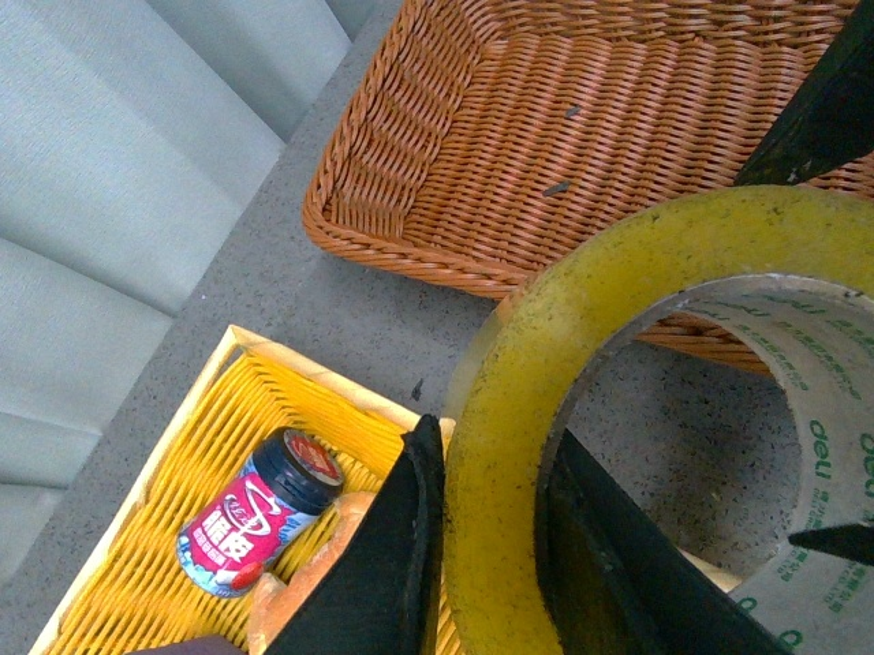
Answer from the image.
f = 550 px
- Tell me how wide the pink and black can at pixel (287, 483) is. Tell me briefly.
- About 41 mm, judging by the image.
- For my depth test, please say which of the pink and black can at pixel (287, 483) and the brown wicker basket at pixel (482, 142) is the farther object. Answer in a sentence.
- The farther one is the brown wicker basket.
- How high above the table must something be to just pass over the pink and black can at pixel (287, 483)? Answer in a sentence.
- It reaches 58 mm.
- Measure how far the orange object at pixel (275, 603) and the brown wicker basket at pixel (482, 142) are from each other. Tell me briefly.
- roughly 289 mm
